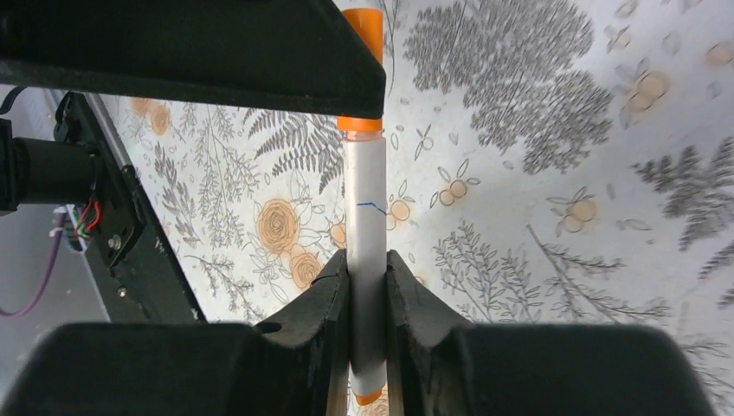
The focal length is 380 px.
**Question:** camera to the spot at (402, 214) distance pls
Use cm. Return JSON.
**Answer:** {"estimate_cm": 22.0}

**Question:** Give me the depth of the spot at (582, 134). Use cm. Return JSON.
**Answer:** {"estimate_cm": 17.4}

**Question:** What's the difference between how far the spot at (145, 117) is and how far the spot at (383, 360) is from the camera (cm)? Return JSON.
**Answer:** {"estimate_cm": 23.6}

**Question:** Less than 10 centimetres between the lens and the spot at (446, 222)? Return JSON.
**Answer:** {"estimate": false}

